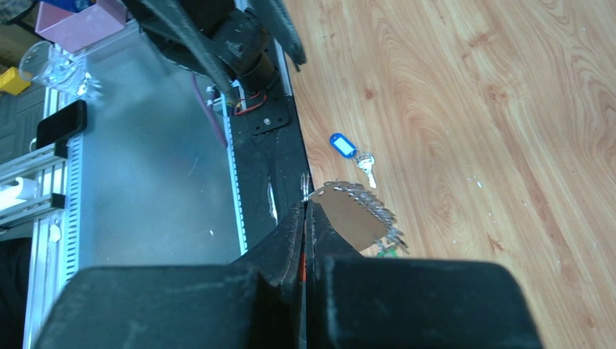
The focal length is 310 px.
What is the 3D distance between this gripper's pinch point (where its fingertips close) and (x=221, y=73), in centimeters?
8.1

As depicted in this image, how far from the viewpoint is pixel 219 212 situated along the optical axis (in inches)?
19.66

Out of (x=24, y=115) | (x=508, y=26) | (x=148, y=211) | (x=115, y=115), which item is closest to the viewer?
(x=508, y=26)

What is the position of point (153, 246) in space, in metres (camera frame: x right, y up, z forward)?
(-0.256, -0.125, 0.525)

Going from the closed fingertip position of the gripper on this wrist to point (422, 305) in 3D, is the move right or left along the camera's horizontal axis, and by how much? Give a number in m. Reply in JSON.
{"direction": "right", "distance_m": 0.018}

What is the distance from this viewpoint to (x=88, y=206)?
1.966ft

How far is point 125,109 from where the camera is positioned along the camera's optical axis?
0.635m

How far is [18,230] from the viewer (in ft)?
2.173

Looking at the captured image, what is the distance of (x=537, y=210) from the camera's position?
0.364m

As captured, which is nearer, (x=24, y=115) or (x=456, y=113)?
(x=456, y=113)

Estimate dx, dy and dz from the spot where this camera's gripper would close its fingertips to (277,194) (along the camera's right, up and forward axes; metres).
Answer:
(-0.036, -0.015, 0.325)

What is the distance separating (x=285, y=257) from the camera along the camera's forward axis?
0.083m

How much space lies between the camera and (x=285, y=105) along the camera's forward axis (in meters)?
0.504

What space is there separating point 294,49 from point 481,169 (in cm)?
33.1

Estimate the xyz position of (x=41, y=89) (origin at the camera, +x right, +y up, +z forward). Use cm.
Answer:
(-186.4, 59.0, 217.9)

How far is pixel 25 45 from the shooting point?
2257 mm

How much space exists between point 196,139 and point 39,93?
2386 mm

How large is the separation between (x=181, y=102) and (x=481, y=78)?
503 mm

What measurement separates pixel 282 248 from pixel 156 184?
53.5 cm

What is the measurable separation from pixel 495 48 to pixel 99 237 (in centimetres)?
71.8

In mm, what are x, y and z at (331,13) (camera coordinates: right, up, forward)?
(46, 273, 532)

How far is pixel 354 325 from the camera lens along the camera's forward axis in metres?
0.030

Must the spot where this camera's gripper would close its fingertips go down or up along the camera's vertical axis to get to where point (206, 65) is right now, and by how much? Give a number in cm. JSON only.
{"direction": "up", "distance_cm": 7.3}

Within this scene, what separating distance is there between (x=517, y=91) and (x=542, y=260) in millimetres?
214

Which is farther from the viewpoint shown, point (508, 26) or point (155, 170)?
point (155, 170)

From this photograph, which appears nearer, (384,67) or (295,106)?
(384,67)

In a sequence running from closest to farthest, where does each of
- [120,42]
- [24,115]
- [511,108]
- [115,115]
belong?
[511,108] < [115,115] < [120,42] < [24,115]
